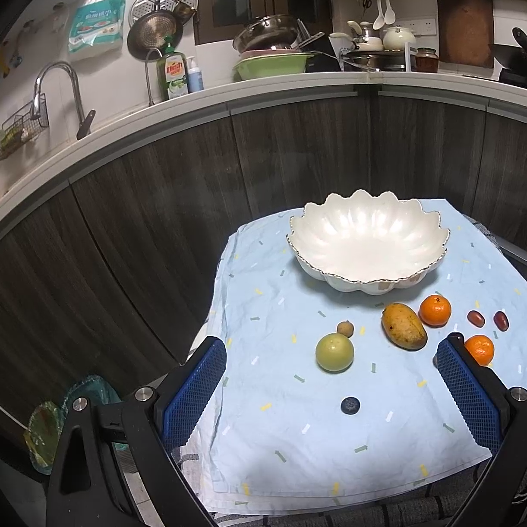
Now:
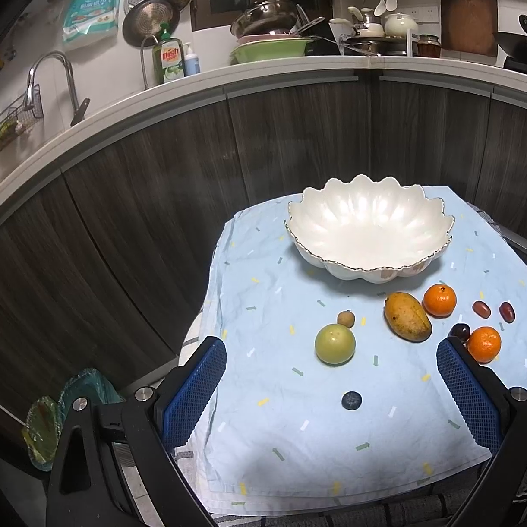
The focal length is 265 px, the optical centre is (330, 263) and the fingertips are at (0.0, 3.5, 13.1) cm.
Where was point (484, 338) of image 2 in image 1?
[478, 346]
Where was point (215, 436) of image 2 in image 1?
[219, 439]
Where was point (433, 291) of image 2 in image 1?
[429, 302]
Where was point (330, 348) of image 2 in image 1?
[330, 355]
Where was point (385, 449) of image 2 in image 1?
[383, 452]
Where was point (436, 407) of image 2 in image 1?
[432, 411]
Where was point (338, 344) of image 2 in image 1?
[338, 352]
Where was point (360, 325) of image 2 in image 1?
[359, 334]
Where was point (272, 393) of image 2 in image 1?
[275, 398]
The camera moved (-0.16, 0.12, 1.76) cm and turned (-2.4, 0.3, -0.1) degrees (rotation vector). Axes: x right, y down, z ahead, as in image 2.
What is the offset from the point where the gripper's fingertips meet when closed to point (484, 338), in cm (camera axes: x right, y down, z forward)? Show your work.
Match in image 1: (478, 346)
Lens distortion: too large to triangulate
Depth by eye ~ 27.0 cm
Right of the camera ~ 18.4 cm
Down from the camera ~ 9.1 cm
Offset = (right, down, depth) - fingertips = (18.4, 9.1, 27.0) - (0.0, 3.5, 13.1) = (18.4, 5.6, 13.9) cm
Between the fingers? no
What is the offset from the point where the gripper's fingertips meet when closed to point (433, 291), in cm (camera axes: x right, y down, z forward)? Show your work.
Match in image 1: (429, 302)
Lens distortion: small
With the camera's turn undone = (429, 302) rotated by (2.4, -0.3, 0.1) degrees = (427, 291)
Parallax in x = 427 - 433 = -6 px, too small to triangulate
Depth by eye ~ 33.7 cm
Right of the camera ~ 13.9 cm
Down from the camera ~ 3.8 cm
Offset = (right, down, depth) - fingertips = (13.9, 3.8, 33.7) - (0.0, 3.5, 13.1) = (13.9, 0.3, 20.6) cm
Between the fingers? no
